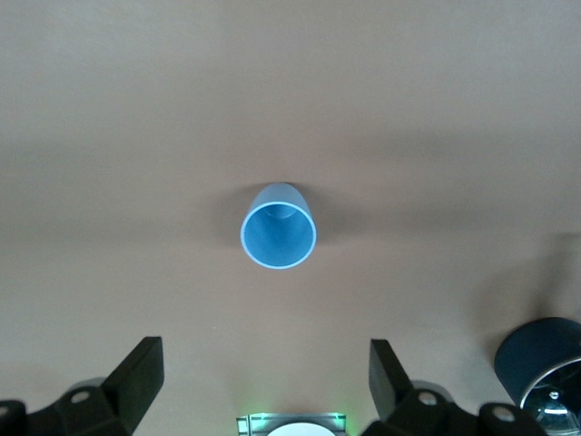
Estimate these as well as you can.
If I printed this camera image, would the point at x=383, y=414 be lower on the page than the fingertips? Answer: Yes.
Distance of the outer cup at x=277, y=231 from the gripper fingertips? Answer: 28cm.
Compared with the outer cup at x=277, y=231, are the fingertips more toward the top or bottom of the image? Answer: Bottom.
